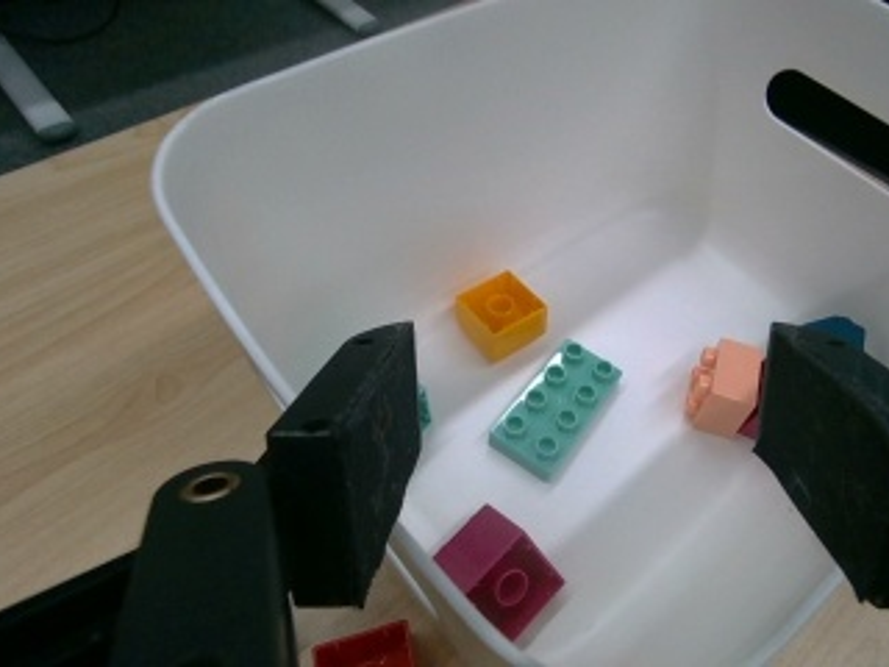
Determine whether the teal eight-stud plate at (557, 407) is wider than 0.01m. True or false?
True

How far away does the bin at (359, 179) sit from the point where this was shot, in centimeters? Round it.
21cm

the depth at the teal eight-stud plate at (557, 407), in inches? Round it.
10in

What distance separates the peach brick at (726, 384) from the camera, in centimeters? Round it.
26cm

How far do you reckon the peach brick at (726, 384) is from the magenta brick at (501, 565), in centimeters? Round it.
12cm

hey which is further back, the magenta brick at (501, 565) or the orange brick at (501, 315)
The orange brick

